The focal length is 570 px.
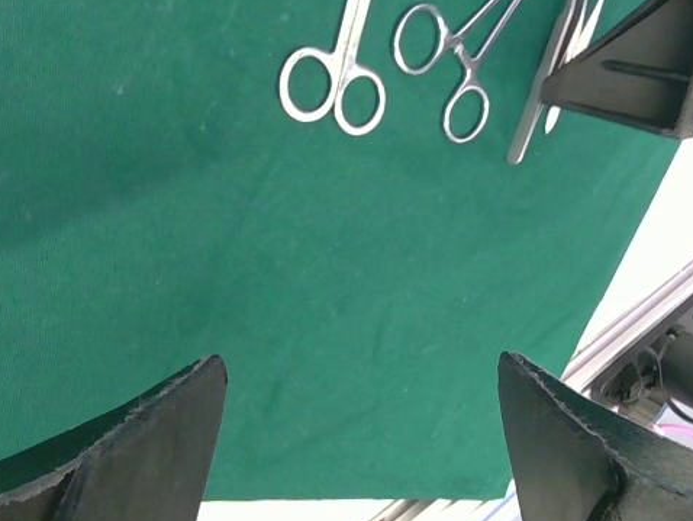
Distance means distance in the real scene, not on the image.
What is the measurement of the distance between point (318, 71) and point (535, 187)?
0.548 feet

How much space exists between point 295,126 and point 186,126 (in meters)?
0.045

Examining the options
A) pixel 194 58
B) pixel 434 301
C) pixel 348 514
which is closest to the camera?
pixel 194 58

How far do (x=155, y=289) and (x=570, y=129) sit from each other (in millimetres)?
254

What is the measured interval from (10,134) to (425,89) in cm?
16.9

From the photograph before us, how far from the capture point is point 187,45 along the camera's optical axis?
0.204 m

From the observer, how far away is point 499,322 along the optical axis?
14.23 inches

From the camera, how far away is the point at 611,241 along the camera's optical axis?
40.6 cm

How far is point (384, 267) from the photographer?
29.0cm

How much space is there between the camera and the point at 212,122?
21.7 cm

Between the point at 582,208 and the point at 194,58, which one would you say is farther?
the point at 582,208

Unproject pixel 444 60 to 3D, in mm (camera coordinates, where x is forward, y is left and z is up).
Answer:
(266, -47, 95)

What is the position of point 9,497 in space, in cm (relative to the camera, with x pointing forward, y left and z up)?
(6.7, 3.8, -2.7)

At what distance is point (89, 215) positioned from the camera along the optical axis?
20.5 centimetres

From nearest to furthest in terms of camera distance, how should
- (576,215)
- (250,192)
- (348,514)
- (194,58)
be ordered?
(194,58) → (250,192) → (348,514) → (576,215)

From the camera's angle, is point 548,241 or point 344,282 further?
point 548,241

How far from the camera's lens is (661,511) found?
0.060m

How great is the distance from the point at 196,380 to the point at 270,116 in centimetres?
13.2

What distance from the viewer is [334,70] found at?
0.775ft

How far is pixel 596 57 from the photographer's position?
0.833 ft

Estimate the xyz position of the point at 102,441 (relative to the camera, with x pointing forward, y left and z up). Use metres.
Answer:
(0.091, 0.038, -0.028)

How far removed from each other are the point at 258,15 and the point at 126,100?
0.058 m

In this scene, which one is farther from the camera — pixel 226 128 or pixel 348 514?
pixel 348 514
